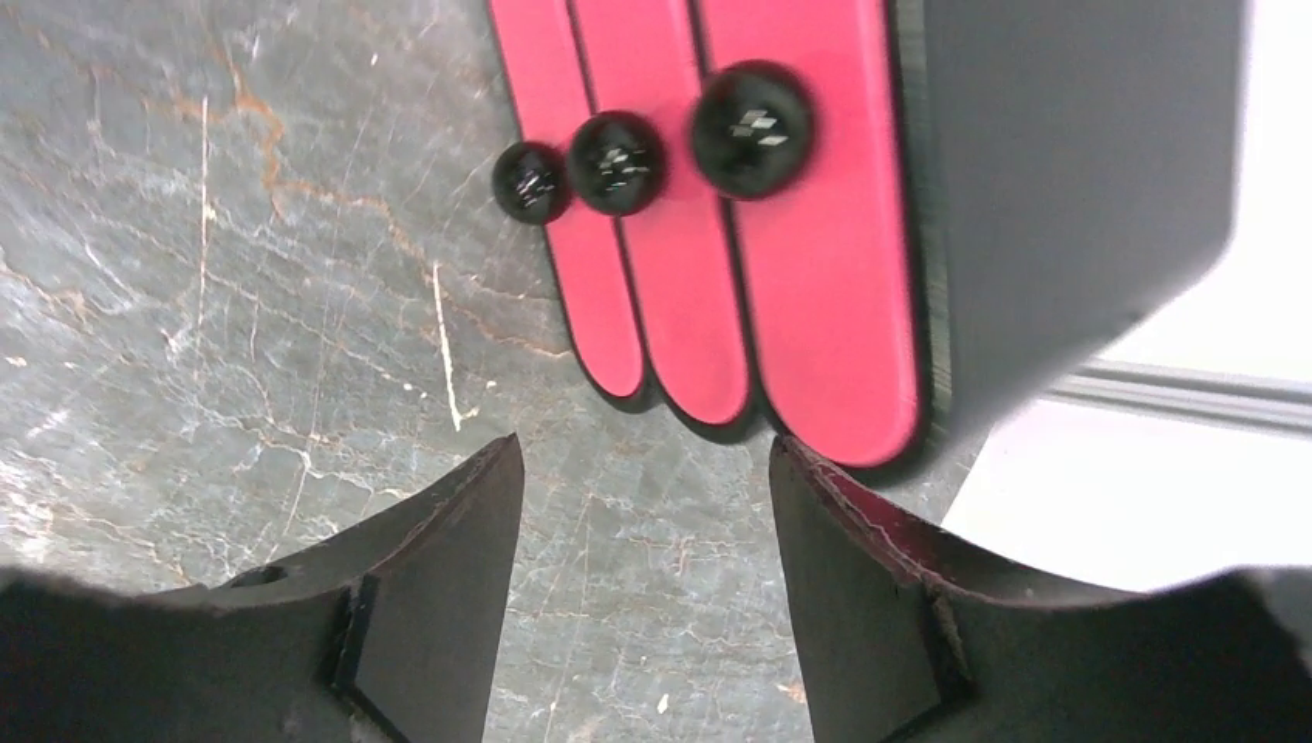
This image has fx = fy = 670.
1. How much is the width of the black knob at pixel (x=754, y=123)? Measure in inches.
about 1.0 in
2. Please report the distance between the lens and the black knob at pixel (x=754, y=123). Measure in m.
about 0.143 m
